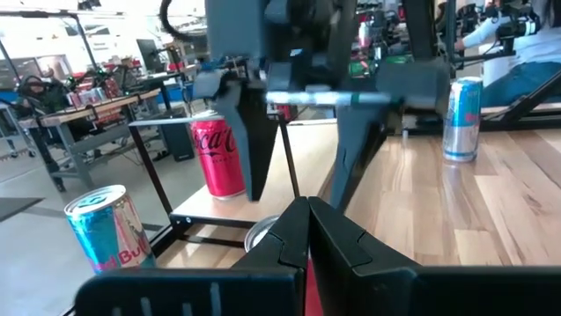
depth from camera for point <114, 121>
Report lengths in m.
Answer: ~3.33 m
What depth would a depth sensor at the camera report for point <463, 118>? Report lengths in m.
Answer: ~0.45 m
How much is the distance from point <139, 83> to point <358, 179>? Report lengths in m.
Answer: ~3.94 m
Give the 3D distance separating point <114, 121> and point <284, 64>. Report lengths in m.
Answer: ~3.72 m
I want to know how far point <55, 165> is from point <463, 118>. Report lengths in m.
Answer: ~3.80 m
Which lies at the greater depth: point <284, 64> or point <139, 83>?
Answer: point <139, 83>
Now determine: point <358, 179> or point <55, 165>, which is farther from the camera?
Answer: point <55, 165>
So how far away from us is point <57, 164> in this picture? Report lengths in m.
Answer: ~3.10 m
